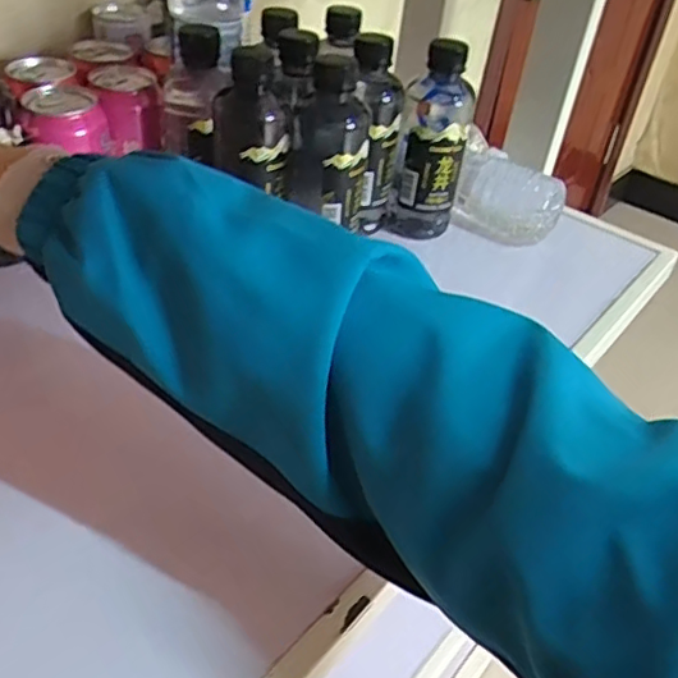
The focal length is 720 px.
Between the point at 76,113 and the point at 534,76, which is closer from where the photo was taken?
the point at 76,113

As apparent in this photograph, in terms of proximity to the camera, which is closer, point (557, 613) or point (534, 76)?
point (557, 613)

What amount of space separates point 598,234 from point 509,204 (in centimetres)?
9.2

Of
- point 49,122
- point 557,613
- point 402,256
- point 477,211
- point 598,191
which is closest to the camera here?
point 557,613

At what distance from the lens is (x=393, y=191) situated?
645 millimetres

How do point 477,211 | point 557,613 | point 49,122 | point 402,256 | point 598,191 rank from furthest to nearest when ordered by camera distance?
point 598,191 → point 477,211 → point 49,122 → point 402,256 → point 557,613

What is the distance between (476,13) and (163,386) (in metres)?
1.25

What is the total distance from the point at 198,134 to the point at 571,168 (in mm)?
2372

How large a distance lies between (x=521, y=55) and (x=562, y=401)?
561 millimetres

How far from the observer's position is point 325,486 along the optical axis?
298 mm

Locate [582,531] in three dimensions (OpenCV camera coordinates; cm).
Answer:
(7.6, 6.0, 22.5)

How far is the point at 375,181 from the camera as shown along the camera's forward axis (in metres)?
0.62

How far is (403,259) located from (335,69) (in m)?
0.27

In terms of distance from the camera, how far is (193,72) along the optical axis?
564 mm

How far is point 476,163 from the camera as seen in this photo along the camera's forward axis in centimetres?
68.4

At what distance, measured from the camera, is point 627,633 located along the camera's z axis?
0.696 feet

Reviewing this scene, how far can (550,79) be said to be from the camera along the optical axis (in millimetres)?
705

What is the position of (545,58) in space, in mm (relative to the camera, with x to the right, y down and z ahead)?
(201, -273, 699)

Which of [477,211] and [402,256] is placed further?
[477,211]

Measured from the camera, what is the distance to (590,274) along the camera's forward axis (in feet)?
2.34

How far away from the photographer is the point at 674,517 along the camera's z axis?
214 millimetres

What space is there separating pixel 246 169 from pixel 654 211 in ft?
8.30

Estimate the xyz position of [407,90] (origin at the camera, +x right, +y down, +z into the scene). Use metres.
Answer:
(0.057, -0.209, 0.603)
